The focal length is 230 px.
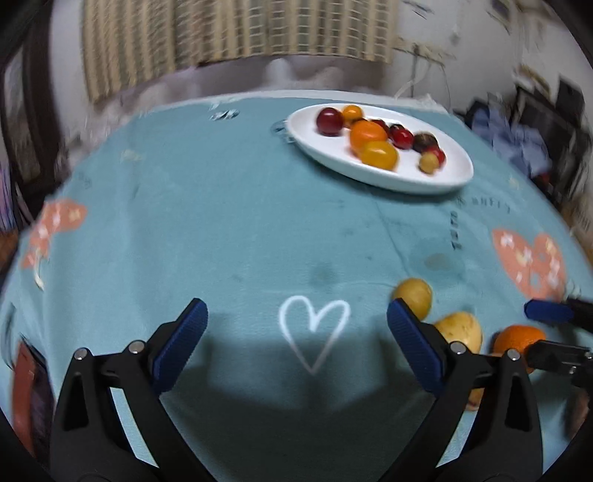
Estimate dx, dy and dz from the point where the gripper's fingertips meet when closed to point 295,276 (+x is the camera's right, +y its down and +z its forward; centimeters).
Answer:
(-0.1, -0.8, 1.9)

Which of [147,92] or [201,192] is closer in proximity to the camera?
[201,192]

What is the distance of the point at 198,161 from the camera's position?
0.829ft

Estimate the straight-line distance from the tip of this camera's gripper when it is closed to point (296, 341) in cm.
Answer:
2.8

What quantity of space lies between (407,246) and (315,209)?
0.084 m

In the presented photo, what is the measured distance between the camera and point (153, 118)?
402mm

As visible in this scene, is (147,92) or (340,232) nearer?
(340,232)

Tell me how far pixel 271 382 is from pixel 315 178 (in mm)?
187

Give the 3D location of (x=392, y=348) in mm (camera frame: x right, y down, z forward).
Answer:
(57, 67, 114)

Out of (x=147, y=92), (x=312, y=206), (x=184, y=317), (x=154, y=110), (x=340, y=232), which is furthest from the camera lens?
(x=147, y=92)

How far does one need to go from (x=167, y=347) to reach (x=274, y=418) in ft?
0.219

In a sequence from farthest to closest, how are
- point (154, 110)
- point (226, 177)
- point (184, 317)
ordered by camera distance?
1. point (154, 110)
2. point (226, 177)
3. point (184, 317)

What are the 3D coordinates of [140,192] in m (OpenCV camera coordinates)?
(-0.172, -0.047, 0.204)

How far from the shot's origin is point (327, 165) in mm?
217

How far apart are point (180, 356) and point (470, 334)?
0.464ft

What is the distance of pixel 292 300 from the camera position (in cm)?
13.7

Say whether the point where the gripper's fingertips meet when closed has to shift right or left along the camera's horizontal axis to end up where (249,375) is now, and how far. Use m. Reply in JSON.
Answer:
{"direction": "left", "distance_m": 0.025}

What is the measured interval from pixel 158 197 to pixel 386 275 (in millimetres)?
222

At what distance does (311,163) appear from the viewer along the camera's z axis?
0.812ft

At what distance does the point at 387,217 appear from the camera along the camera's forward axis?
19.0 cm

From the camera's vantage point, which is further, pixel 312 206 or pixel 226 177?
pixel 226 177

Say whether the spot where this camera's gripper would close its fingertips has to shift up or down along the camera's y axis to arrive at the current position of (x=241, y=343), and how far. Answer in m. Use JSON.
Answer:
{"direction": "down", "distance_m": 0.027}

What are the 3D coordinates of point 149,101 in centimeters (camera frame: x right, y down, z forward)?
(-72.7, -66.0, 80.5)

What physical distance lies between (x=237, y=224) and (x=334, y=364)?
12.7 cm

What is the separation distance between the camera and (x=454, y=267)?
0.496ft

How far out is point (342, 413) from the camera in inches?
3.52

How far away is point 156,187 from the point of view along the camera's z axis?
8.40 inches
